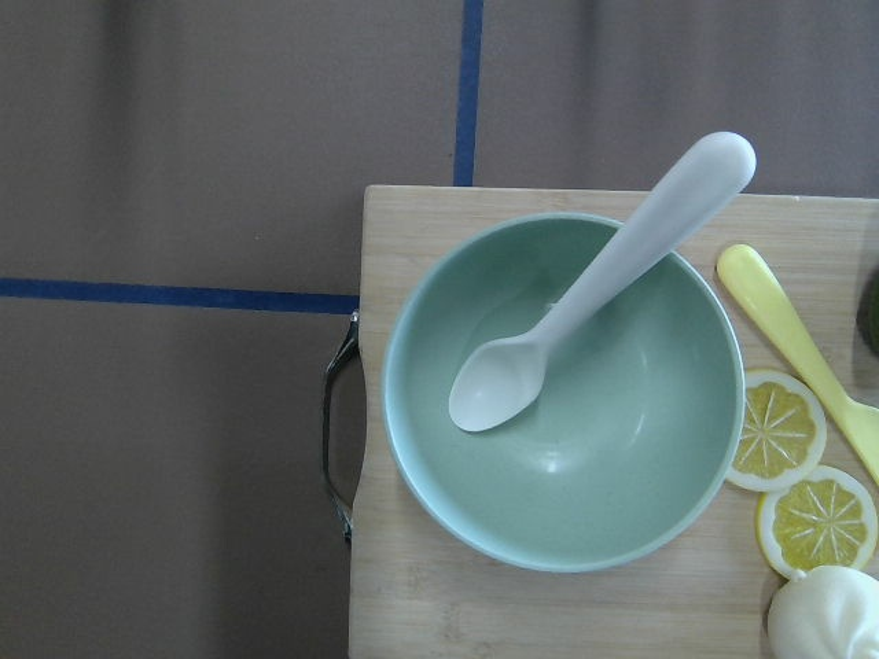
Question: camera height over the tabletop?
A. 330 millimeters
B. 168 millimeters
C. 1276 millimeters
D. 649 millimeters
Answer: A

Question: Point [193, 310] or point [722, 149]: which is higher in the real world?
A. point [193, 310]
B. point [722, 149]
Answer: B

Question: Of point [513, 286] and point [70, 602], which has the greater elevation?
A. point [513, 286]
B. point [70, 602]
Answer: A

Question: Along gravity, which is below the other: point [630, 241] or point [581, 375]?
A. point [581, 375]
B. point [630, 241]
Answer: A

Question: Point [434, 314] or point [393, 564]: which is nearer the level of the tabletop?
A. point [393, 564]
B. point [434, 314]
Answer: A

